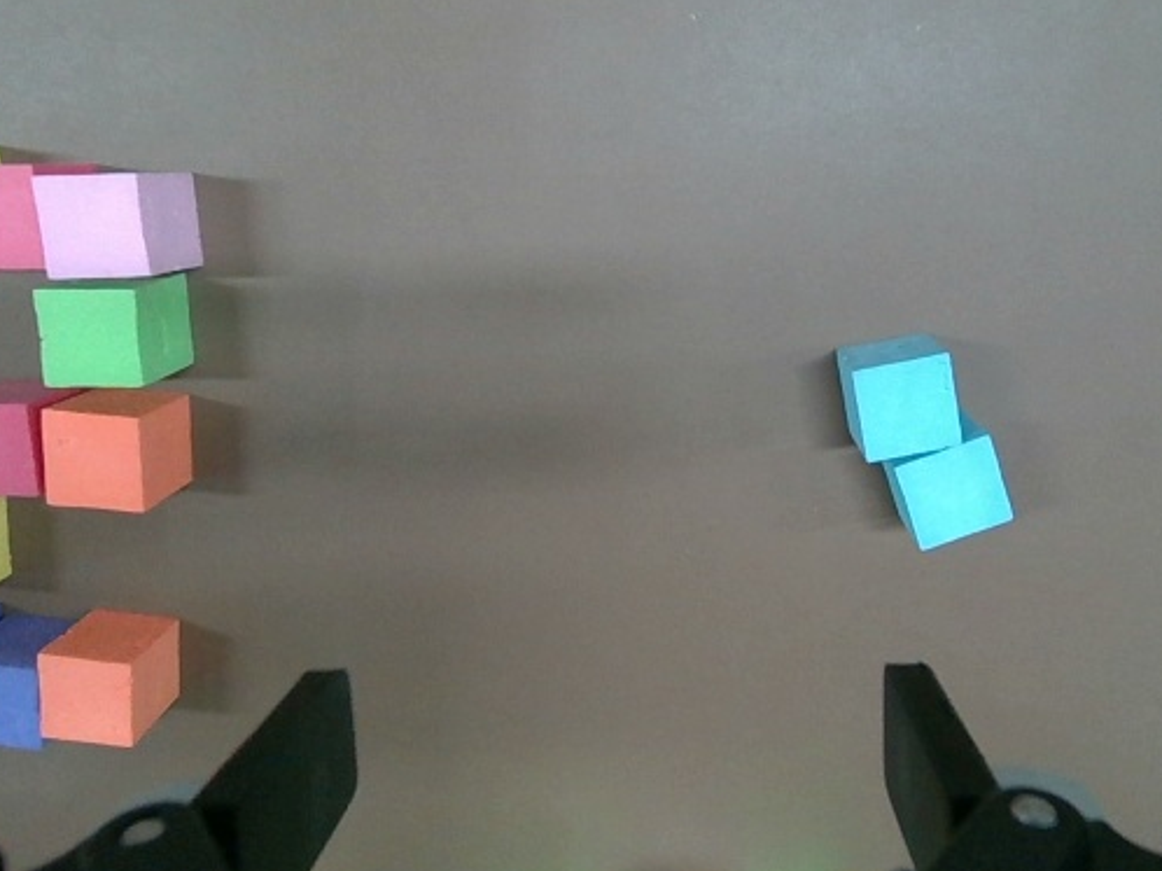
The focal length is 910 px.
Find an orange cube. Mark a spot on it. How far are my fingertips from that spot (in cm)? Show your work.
Where the fingertips would meet: pixel (620, 678), depth ≈ 16.4 cm
Orange cube: pixel (110, 673), depth ≈ 57.3 cm
Ahead = object depth - fingertip depth = 57.3 - 16.4 = 40.9 cm
Right of the fingertips ≈ -35.4 cm
Down from the fingertips ≈ 14.8 cm
Total distance = sqrt(ahead^2 + right^2 + down^2) = sqrt(40.9^2 + (-35.4)^2 + 14.8^2) = 56.1 cm
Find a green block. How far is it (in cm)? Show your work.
Pixel: (110, 332)
Edge pixels: (109, 280), (119, 387)
Size in the image = sqrt((119 - 109)^2 + (387 - 280)^2) = 107 px
True size ≈ 6.3 cm
Distance from the camera = focal length * true size / size in the image = 910 * 6.3 / 107 = 53.6 cm
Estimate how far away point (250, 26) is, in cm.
54.7
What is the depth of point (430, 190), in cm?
56.8
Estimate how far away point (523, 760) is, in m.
0.655
